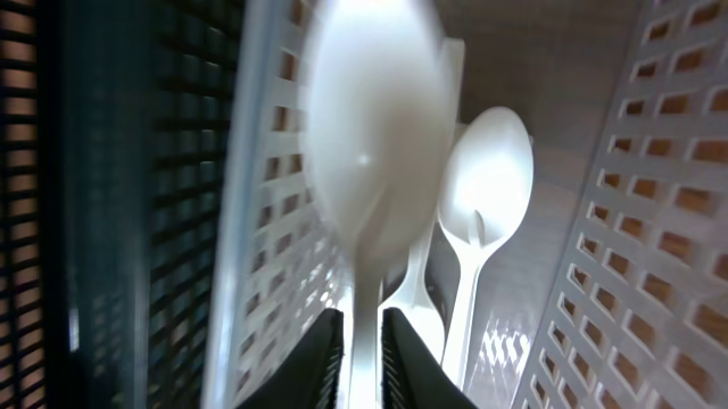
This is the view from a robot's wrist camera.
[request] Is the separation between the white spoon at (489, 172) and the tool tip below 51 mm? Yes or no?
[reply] no
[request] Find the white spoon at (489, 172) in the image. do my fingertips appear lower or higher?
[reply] lower
